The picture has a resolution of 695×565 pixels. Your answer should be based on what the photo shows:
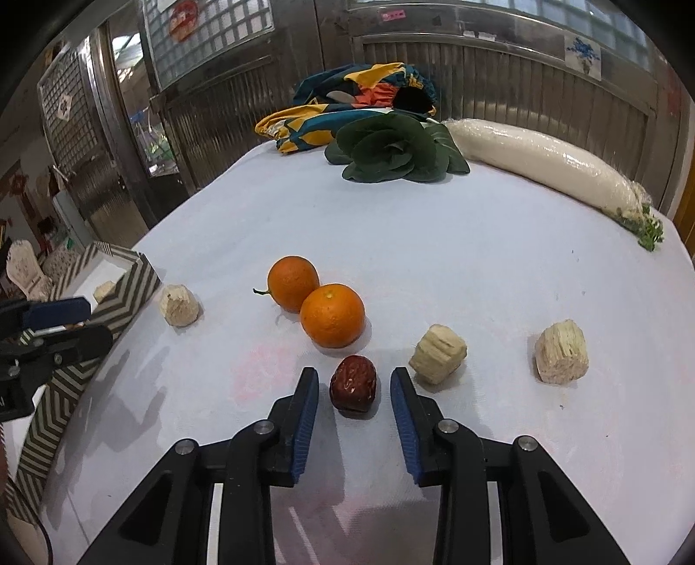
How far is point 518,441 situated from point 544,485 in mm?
18

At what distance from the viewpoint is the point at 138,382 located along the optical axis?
14.1 cm

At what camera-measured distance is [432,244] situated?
0.632 feet

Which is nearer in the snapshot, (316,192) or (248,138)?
(316,192)

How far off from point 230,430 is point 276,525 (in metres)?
0.055

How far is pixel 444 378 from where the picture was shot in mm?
118

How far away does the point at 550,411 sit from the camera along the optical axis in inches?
4.07

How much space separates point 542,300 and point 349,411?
0.144 meters

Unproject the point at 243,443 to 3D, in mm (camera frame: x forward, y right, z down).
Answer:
(69, -32, 40)

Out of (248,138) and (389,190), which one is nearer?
(389,190)

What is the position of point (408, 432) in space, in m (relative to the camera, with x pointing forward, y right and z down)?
(0.084, 0.020, 0.043)

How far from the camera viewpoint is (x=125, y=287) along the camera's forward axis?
16.9 cm

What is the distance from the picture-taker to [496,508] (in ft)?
0.274

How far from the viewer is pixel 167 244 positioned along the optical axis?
0.835 feet

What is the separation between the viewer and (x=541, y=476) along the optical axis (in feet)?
0.163

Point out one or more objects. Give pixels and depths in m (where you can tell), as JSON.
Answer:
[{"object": "long white radish", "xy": [543, 162], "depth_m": 0.227}, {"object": "red date", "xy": [352, 382], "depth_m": 0.114}, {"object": "colourful cloth", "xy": [347, 101]}, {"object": "table", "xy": [478, 260], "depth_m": 0.176}, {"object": "leafy green vegetable", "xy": [392, 150], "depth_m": 0.272}]

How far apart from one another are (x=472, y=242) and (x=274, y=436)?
0.189 meters

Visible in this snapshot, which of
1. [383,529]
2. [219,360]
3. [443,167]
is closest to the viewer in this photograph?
[383,529]
